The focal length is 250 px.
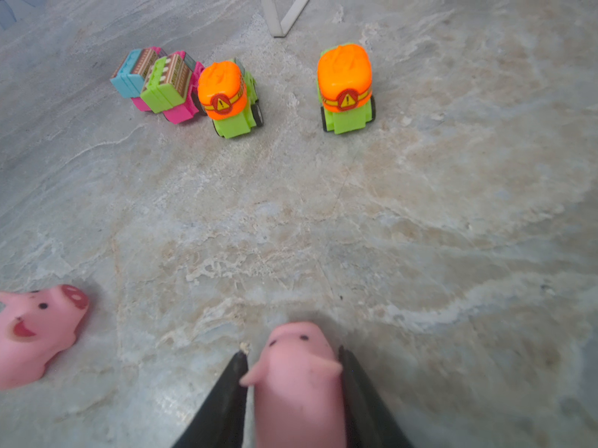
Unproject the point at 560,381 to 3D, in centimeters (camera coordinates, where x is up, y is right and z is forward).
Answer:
(-4.9, 8.7, 8.6)

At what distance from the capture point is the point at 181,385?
0.353 feet

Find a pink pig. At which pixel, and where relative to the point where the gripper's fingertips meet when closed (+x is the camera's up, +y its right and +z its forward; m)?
[297,380], offset (0.004, 0.003, -0.015)

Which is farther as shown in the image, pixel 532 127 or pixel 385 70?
pixel 385 70

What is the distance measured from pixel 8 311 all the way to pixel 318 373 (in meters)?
0.140

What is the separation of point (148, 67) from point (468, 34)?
21.5 cm

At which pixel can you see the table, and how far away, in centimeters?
(458,232), 11.3 centimeters

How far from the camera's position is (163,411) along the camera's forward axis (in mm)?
104

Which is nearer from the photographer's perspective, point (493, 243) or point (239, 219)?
point (493, 243)

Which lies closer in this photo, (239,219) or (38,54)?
(239,219)

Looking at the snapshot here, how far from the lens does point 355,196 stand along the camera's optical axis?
5.15 inches

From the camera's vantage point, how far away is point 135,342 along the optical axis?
0.393 ft

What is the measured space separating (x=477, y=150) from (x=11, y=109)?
1.373 ft

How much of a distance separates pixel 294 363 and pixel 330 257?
4.9 centimetres

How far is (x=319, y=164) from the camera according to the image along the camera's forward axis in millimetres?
144

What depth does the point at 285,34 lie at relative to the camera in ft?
0.677

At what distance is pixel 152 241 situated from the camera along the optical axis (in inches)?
5.68

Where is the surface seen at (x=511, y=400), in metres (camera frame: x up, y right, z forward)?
(-0.055, 0.071, 0.086)

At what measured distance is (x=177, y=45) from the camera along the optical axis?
0.782ft
